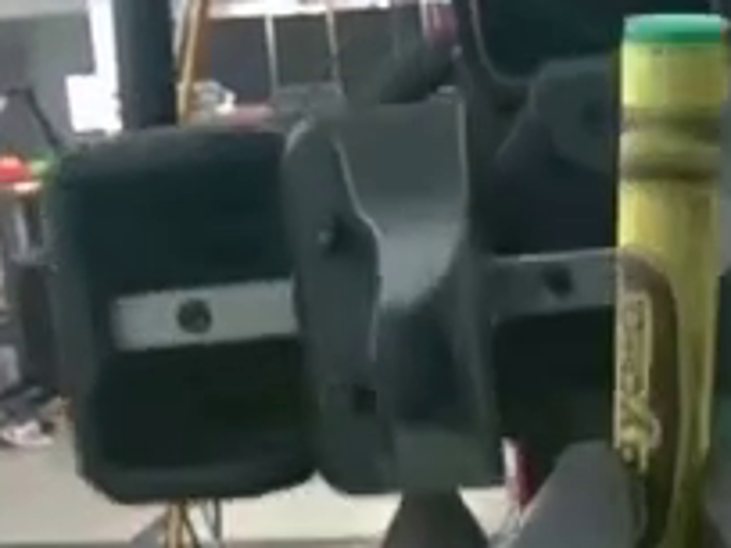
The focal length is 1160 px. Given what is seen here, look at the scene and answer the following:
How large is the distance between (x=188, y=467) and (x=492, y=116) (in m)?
0.081

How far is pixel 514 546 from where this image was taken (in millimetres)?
81

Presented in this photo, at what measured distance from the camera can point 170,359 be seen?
20.4 cm

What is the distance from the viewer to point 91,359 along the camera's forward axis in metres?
0.204

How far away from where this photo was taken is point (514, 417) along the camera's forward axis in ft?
0.633

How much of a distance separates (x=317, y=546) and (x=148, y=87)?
2.207m

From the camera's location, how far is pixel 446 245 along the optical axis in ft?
0.493

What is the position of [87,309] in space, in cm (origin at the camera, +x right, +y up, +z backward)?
(-4.5, -0.6, -20.4)

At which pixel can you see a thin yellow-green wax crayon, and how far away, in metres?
(661, 327), 0.097 metres

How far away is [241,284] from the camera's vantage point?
19.9cm

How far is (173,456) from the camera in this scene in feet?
0.674

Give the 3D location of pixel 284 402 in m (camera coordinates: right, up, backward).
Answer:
(-0.013, -0.022, -0.203)

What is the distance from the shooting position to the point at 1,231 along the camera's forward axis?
15.745 feet

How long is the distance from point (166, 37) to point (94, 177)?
83.0 centimetres

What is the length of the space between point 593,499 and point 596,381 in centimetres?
10.0
